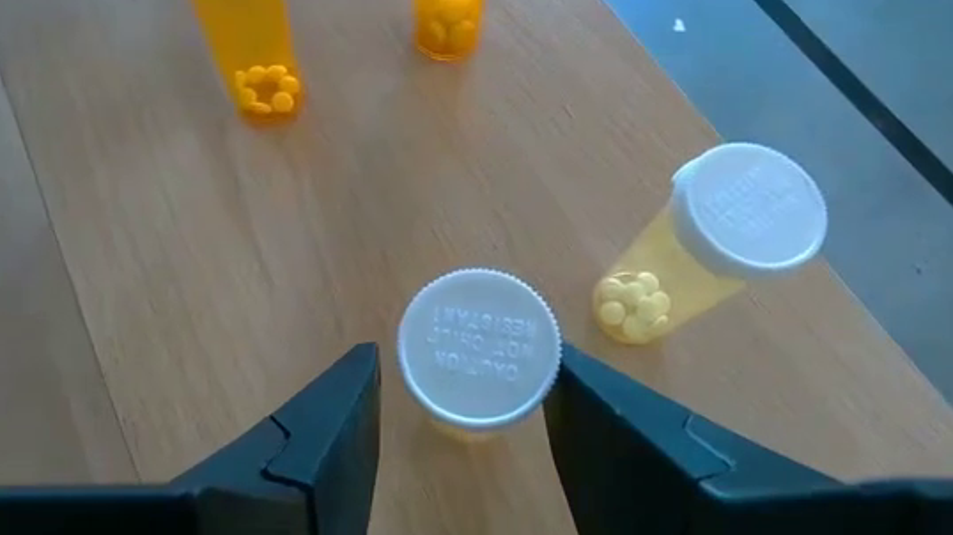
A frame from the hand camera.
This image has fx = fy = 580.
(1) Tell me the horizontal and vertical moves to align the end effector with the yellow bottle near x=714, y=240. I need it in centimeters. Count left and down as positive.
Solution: -4.2, -2.5
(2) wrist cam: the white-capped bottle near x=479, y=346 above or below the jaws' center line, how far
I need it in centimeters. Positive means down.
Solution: -1.2
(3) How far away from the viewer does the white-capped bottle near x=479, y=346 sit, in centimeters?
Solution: 9.1
